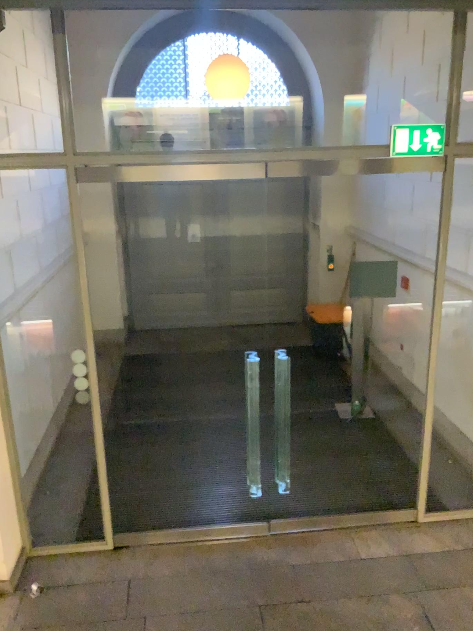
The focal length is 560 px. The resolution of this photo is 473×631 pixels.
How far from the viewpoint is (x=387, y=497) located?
4.86 meters

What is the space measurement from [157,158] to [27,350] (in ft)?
7.44

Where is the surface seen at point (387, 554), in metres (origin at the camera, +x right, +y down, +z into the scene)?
(1.14, 1.80, 4.21)

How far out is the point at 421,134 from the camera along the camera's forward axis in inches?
147

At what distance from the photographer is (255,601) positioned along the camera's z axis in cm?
381

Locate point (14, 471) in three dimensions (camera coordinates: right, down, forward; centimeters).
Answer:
(-160, 113, 404)

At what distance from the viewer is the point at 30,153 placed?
12.0 ft

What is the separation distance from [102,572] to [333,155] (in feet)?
11.2

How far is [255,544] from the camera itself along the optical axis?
4353 mm

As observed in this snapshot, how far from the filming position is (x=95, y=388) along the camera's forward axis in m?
3.96

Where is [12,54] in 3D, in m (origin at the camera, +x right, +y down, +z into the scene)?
(-1.89, -2.20, 4.67)

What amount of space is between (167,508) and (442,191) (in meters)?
3.35

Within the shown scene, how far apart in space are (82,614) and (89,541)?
2.29ft

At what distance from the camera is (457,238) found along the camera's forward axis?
4.32 metres

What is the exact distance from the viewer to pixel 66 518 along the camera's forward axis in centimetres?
459

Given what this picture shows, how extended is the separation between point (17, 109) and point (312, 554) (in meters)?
4.39

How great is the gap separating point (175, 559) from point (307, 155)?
10.2 feet

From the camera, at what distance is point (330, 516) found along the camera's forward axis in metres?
4.67
